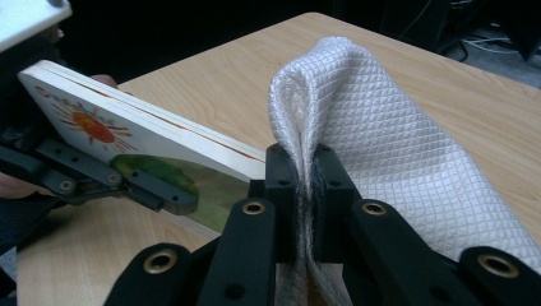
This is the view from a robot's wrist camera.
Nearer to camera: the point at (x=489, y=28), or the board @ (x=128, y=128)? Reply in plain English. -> The point at (x=489, y=28) and the board @ (x=128, y=128) differ in depth, and the closer of them is the board @ (x=128, y=128).
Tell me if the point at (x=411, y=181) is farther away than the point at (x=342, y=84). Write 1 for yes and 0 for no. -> 1
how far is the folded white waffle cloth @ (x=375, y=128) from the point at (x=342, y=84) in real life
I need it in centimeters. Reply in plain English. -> Measured point to point, the point at (x=342, y=84) and the folded white waffle cloth @ (x=375, y=128) are 2.8 centimetres apart.
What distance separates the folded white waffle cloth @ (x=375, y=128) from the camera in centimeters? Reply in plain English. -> The folded white waffle cloth @ (x=375, y=128) lies at roughly 12.8 centimetres from the camera.
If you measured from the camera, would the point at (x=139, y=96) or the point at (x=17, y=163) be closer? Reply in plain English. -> Of the point at (x=139, y=96) and the point at (x=17, y=163), the lower depth value goes to the point at (x=17, y=163).
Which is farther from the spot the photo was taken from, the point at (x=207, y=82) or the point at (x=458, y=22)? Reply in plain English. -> Ranking the point at (x=207, y=82) and the point at (x=458, y=22) by depth, the farther comes out as the point at (x=458, y=22).
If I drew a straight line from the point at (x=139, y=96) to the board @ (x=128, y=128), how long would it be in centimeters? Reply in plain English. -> A straight line from the point at (x=139, y=96) to the board @ (x=128, y=128) would be 35.6 centimetres long.
